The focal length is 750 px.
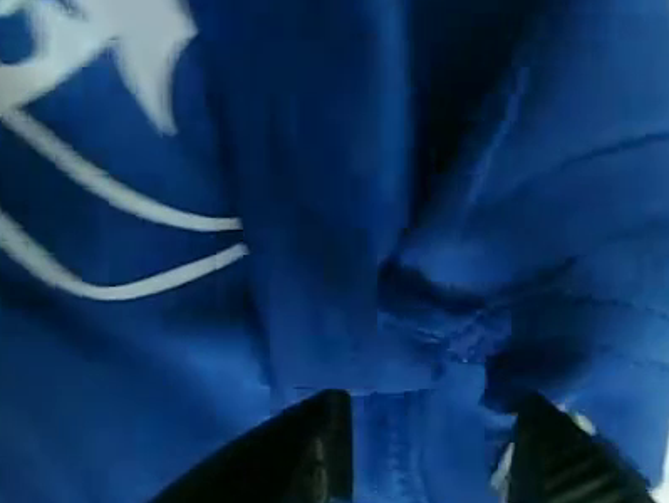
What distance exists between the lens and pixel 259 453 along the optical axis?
113mm

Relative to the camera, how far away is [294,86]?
0.486 ft

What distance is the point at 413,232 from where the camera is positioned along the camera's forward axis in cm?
15.0

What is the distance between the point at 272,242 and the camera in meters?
0.156

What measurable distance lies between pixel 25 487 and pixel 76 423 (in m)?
0.020

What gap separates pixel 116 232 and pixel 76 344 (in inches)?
1.07

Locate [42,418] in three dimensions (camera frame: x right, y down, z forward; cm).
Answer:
(-6.3, 3.6, 16.7)

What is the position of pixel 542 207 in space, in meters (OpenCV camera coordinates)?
(0.041, -0.009, 0.147)

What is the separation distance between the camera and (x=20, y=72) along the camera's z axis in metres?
0.145

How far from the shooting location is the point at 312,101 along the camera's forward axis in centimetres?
14.7

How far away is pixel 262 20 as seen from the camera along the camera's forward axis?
147mm

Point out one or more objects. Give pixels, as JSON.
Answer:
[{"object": "blue shirt", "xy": [426, 311]}]

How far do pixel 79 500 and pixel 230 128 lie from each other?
9.0cm

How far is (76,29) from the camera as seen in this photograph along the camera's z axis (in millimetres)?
145

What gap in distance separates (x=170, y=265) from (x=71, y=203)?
0.022 metres
